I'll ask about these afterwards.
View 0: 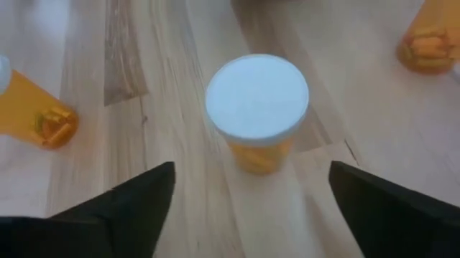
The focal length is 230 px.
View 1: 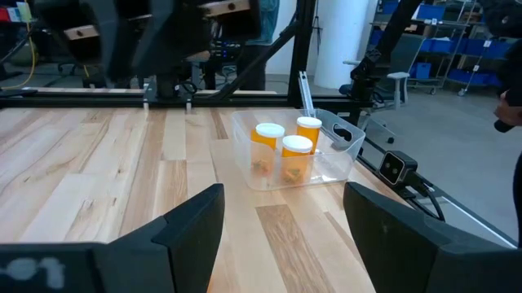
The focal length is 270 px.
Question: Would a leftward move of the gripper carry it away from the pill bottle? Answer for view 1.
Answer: yes

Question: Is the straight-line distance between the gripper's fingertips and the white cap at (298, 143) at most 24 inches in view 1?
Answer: yes

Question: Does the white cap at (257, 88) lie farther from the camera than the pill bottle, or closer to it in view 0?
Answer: closer

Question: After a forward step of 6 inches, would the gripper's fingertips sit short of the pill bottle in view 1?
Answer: yes

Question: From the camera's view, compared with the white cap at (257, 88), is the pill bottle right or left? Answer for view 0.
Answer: left

